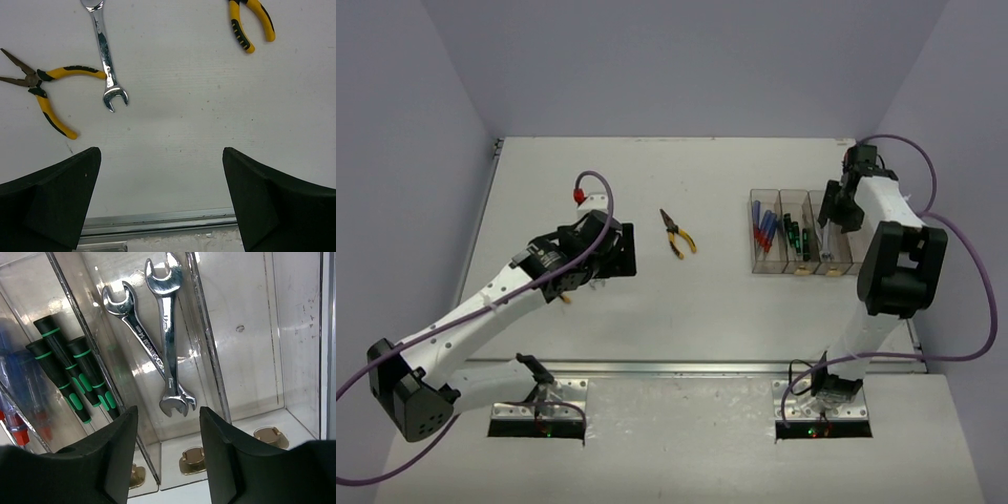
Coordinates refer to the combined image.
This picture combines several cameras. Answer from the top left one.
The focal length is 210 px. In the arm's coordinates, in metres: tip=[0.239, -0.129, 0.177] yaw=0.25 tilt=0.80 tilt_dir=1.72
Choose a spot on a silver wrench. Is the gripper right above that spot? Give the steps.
Silver wrench: at (106, 58)
Going straight down, the gripper lands at: (154, 129)
Offset right in the picture ~ -0.071 m
Offset up in the picture ~ 0.108 m
Picture right, in the arm's axes = (cos(yaw), sin(yaw)) = (cos(0.25), sin(0.25)) = (0.969, 0.247)
Picture up, in the arm's axes = (-sin(yaw), cos(yaw)) = (-0.247, 0.969)
Move = offset right * picture right + offset up * picture up = -0.071 * (0.969, 0.247) + 0.108 * (-0.247, 0.969) = (-0.095, 0.087) m
Target = tip + move = (0.239, -0.129) + (-0.095, 0.087) = (0.144, -0.042) m
Length of the move = sqrt((-0.095)**2 + 0.087**2) = 0.129 m
Lined up (within 0.02 m)? 0.129 >= 0.02, so no
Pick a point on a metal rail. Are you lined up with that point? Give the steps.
Metal rail: at (157, 221)
Going straight down, the gripper lands at: (154, 129)
Offset right in the picture ~ 0.003 m
Offset up in the picture ~ -0.160 m
Picture right, in the arm's axes = (cos(yaw), sin(yaw)) = (cos(0.25), sin(0.25)) = (0.969, 0.247)
Picture up, in the arm's axes = (-sin(yaw), cos(yaw)) = (-0.247, 0.969)
Move = offset right * picture right + offset up * picture up = 0.003 * (0.969, 0.247) + (-0.160) * (-0.247, 0.969) = (0.042, -0.154) m
Target = tip + move = (0.239, -0.129) + (0.042, -0.154) = (0.281, -0.283) m
Length of the move = sqrt(0.042**2 + (-0.154)**2) = 0.160 m
Lined up (within 0.02 m)? 0.160 >= 0.02, so no
